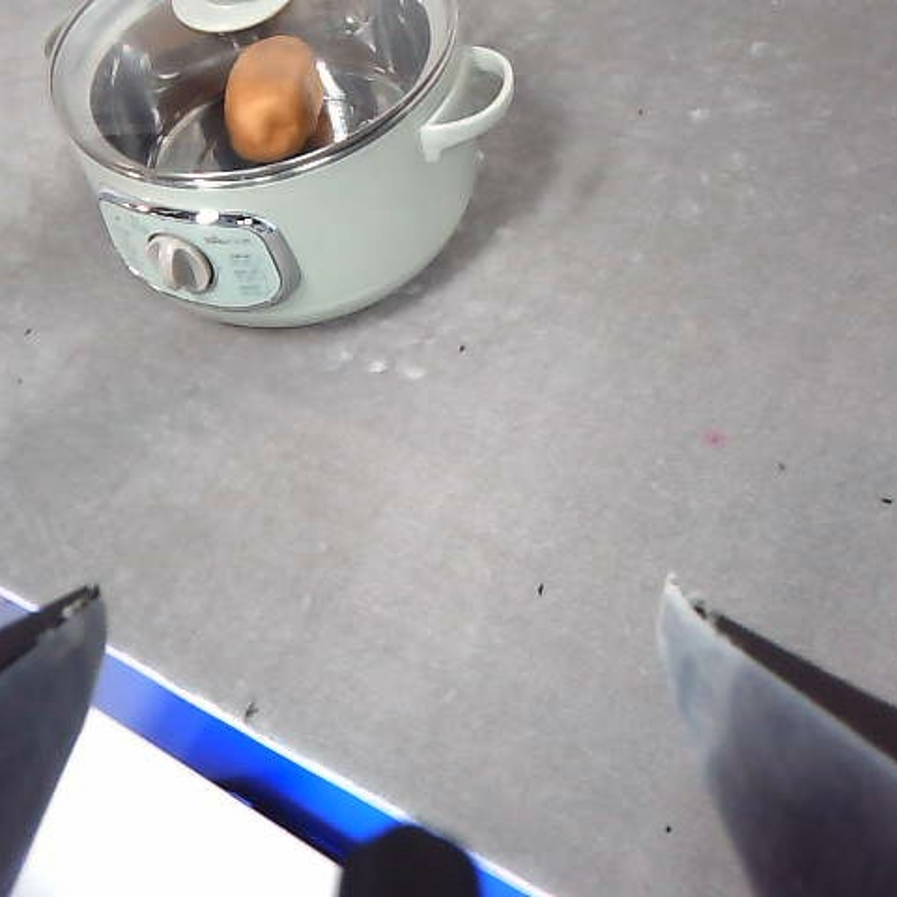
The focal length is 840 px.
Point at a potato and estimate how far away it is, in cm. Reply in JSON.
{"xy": [270, 99], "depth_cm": 51.5}
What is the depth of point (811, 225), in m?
0.53
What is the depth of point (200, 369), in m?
0.54
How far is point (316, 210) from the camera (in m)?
0.45
